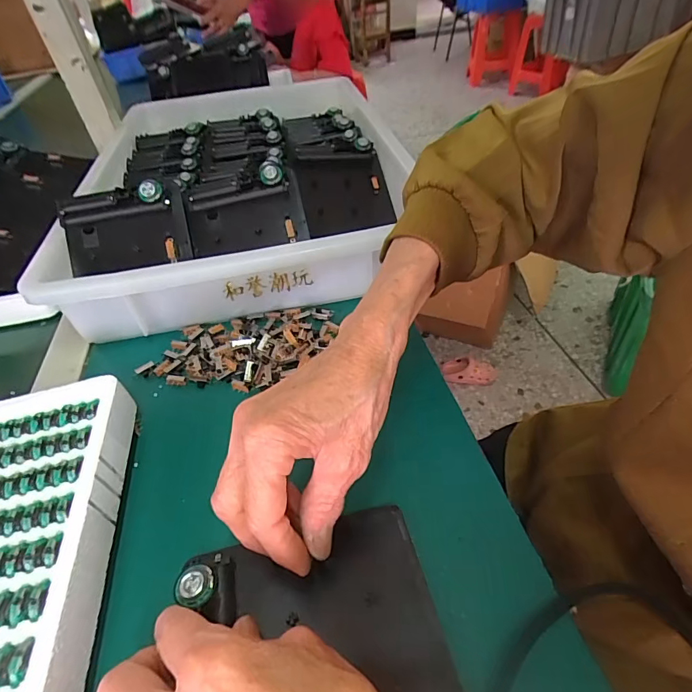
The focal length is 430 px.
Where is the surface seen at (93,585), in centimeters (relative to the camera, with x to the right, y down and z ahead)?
(-13.4, 12.7, 22.6)

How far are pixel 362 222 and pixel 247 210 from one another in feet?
0.511

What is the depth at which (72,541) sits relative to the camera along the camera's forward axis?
23.0cm

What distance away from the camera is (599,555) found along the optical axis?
0.294 metres

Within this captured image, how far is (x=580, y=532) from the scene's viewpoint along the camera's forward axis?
12.21 inches

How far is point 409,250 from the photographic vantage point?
26.0cm

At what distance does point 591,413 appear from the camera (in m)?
0.409

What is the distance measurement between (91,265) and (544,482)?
1.468 feet

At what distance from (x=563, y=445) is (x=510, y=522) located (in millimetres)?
152

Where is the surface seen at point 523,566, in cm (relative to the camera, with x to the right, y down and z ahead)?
(9.8, 12.2, 23.5)

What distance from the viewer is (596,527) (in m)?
0.306

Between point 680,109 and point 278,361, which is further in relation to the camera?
point 278,361

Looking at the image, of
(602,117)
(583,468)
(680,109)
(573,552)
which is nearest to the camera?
(680,109)

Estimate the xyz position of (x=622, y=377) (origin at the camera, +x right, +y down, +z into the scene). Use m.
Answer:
(0.766, 0.089, 1.183)

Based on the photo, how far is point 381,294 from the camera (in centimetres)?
24.7

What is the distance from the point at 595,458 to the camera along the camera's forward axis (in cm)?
34.0

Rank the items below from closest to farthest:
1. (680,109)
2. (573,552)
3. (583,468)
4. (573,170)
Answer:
(680,109)
(573,170)
(573,552)
(583,468)

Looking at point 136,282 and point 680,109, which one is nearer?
point 680,109

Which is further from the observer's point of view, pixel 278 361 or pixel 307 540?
pixel 278 361

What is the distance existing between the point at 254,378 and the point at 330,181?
287 mm

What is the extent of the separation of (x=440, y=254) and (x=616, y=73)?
12.7 cm

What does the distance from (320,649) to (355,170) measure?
1.599ft

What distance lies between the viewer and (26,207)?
0.545 meters
